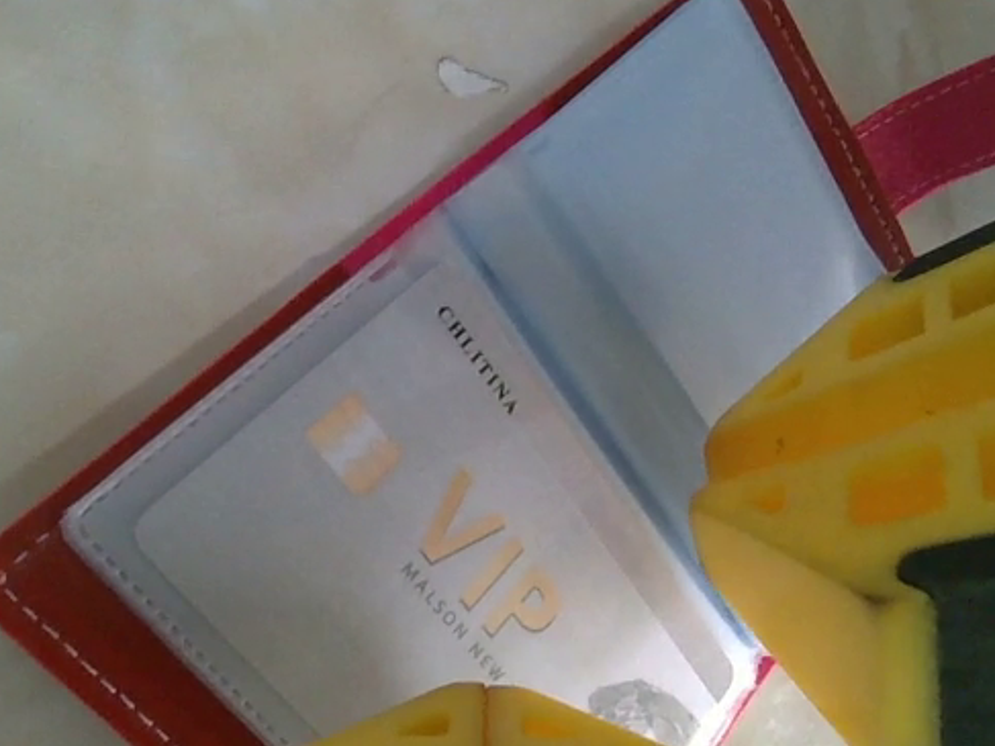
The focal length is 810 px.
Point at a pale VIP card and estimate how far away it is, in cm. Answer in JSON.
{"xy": [385, 540], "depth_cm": 10.3}
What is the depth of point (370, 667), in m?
0.102
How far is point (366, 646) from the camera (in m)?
0.101
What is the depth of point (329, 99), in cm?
11.0
